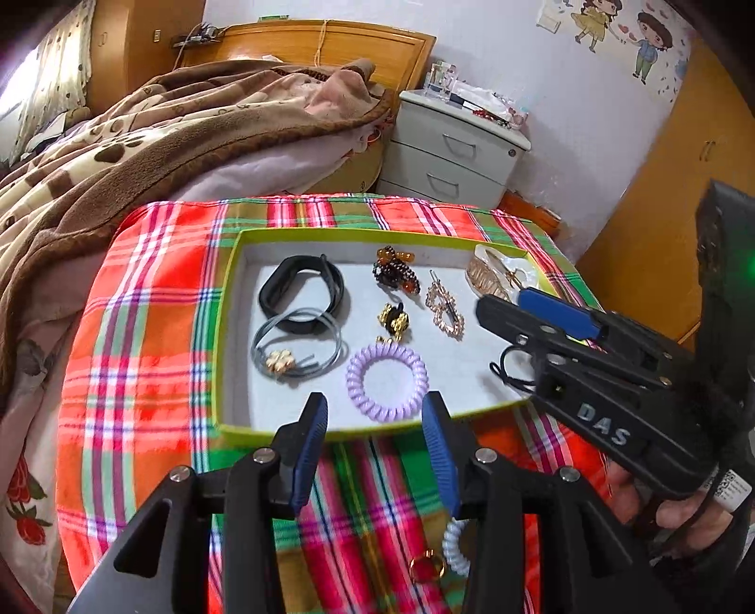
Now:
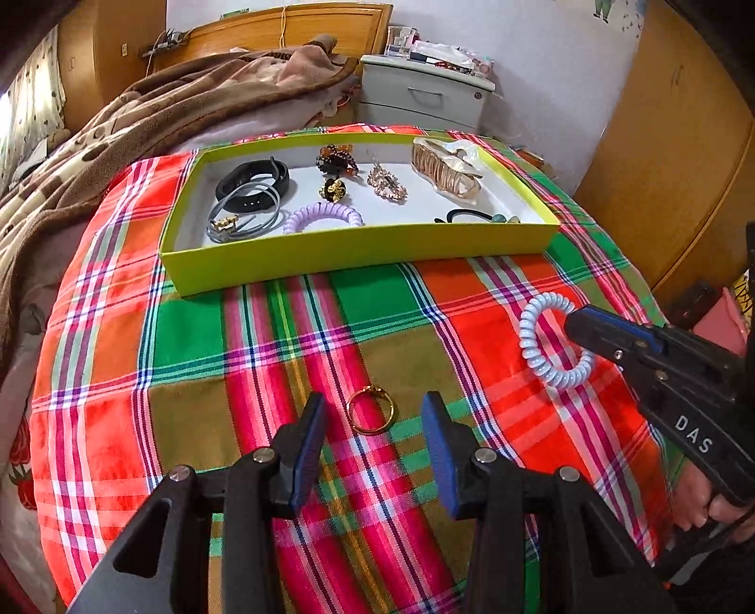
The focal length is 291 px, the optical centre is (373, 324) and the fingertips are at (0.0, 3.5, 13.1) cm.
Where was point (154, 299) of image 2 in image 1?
[199, 442]
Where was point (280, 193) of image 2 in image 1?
[336, 316]
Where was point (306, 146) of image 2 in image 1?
[361, 242]
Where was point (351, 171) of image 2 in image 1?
[410, 287]
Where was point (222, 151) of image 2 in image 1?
[264, 232]
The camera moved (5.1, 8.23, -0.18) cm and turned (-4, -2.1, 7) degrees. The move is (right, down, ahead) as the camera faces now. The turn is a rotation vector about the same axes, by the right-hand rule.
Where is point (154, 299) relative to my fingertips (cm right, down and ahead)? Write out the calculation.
Same point in image 1: (199, 442)
Lens distortion: too large to triangulate
Depth ≈ 14.1 cm
Right of the camera ≈ -13.4 cm
Down from the camera ≈ -1.5 cm
Offset = (right, down, depth) - fingertips = (-13.4, -1.5, 14.1) - (0.0, 3.5, 13.1) = (-13.4, -5.0, 1.0) cm
Is that point where the fingertips would close? no
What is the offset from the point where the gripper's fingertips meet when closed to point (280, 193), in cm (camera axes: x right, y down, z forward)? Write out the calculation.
Same point in image 1: (336, 316)
Lens distortion: too large to triangulate
Depth ≈ 19.7 cm
Right of the camera ≈ -7.1 cm
Down from the camera ≈ -10.0 cm
Offset = (right, down, depth) - fingertips = (-7.1, -10.0, 19.7) - (0.0, 3.5, 13.1) = (-7.1, -13.5, 6.6) cm
Is that point where the fingertips would close? no
